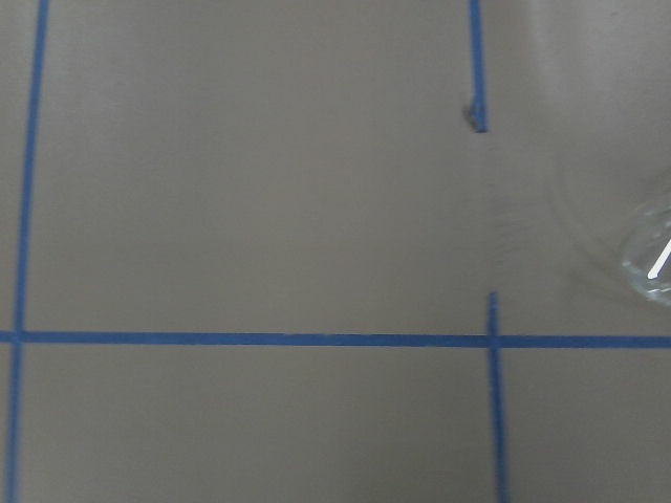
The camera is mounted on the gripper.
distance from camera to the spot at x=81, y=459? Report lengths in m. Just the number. 0.397
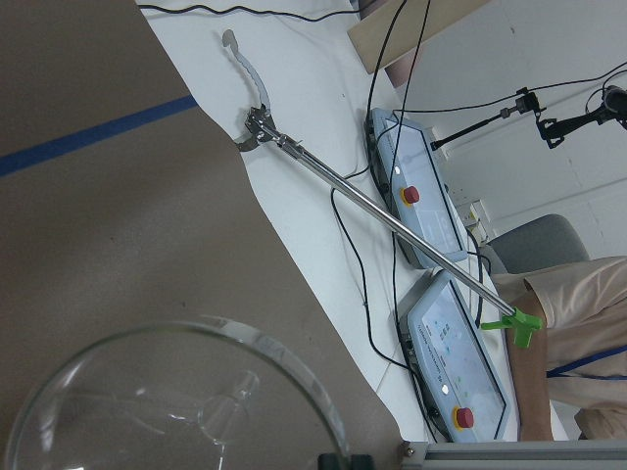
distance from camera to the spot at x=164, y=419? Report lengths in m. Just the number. 0.206
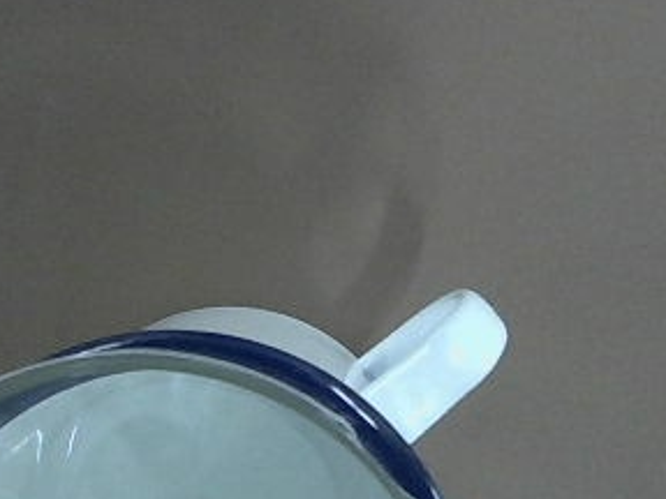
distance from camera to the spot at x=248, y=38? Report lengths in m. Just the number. 0.284
